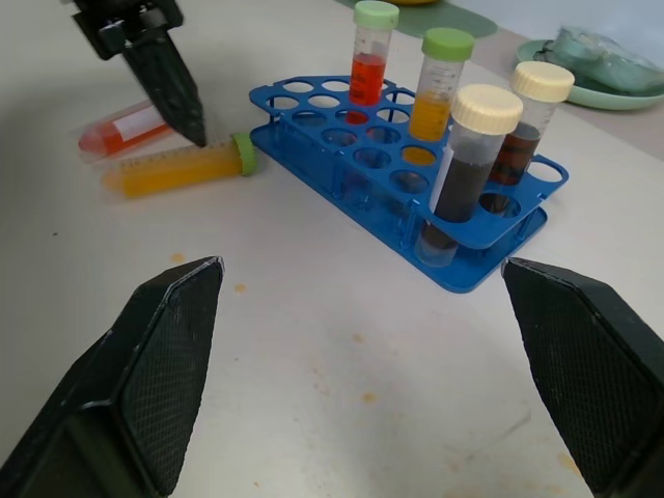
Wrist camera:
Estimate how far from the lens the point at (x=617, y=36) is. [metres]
0.569 metres.
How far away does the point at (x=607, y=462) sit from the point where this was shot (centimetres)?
6.6 centimetres.
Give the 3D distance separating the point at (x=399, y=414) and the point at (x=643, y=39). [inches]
24.9 inches.
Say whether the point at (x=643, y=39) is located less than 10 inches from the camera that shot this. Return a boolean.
False
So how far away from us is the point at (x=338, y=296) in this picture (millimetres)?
254 millimetres.
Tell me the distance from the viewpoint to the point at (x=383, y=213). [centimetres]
30.5 centimetres.
